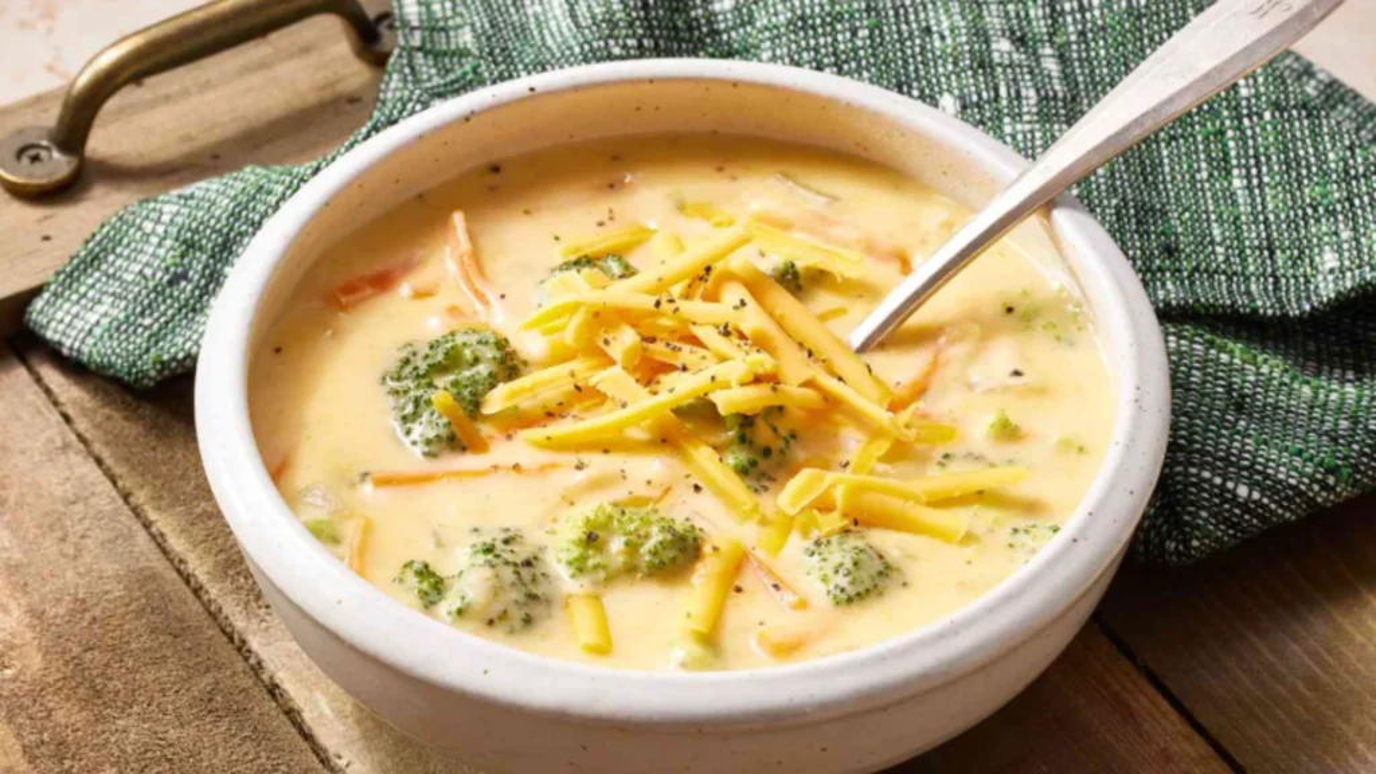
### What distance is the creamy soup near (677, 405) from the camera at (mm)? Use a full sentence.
From the lens, the creamy soup near (677, 405) is about 432 mm away.

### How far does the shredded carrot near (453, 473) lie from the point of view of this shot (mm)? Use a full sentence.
Relative to the camera, the shredded carrot near (453, 473) sits at a depth of 427 mm.

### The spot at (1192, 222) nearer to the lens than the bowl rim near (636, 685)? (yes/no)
No.

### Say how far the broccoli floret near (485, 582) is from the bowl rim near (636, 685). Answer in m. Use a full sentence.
A straight line from the broccoli floret near (485, 582) to the bowl rim near (636, 685) would be 0.039 m long.

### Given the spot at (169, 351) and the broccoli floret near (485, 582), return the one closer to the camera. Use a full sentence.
The nearer to the camera, of the spot at (169, 351) and the broccoli floret near (485, 582), is the broccoli floret near (485, 582).

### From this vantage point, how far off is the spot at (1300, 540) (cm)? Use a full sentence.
Seen from the camera, the spot at (1300, 540) lies at a depth of 47.1 cm.

